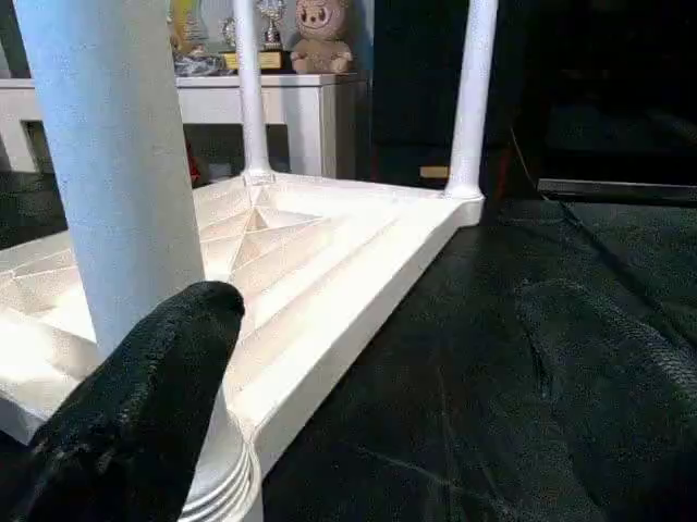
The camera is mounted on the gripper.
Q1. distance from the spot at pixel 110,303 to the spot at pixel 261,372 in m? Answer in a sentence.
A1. It's about 0.130m.

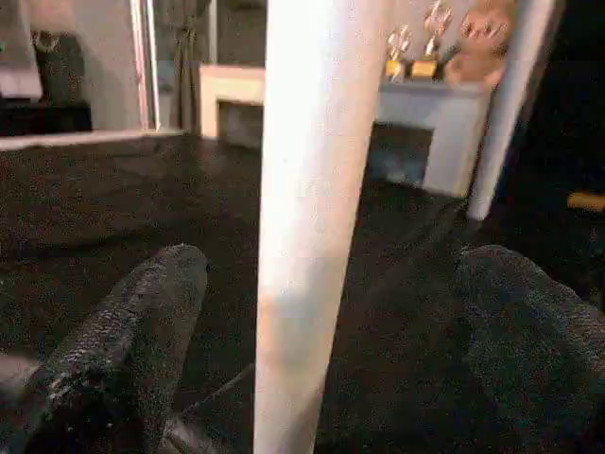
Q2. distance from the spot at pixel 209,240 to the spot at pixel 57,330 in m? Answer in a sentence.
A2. It's about 0.176m.

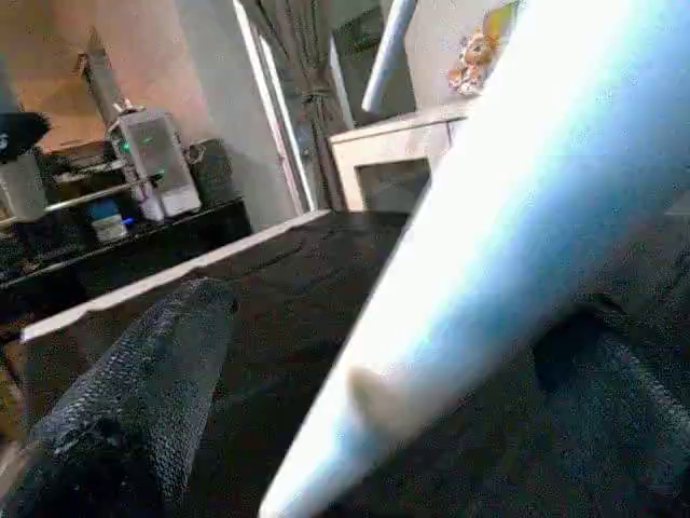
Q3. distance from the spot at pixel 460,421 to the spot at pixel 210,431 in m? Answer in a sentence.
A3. It's about 0.202m.

